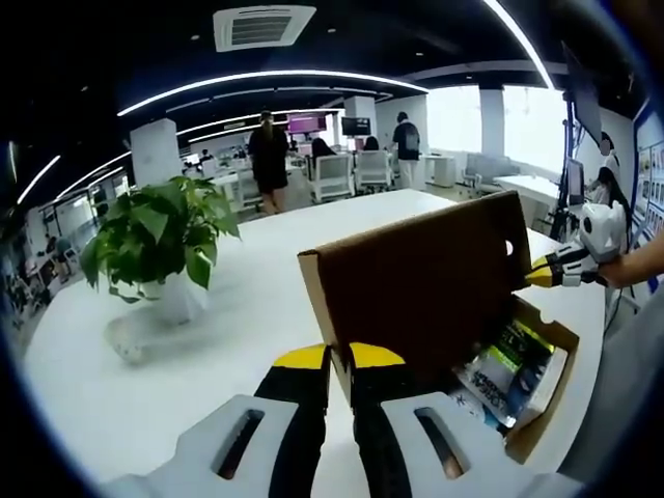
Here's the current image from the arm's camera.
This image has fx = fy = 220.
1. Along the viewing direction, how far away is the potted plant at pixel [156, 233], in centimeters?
21.7 cm.
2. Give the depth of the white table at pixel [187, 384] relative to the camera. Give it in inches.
9.5 in.
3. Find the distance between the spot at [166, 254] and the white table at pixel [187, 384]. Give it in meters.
0.219 m.
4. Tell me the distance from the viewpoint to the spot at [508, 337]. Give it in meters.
0.224 m.
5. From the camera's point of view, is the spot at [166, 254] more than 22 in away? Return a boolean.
False
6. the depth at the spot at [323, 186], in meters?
2.611 m.
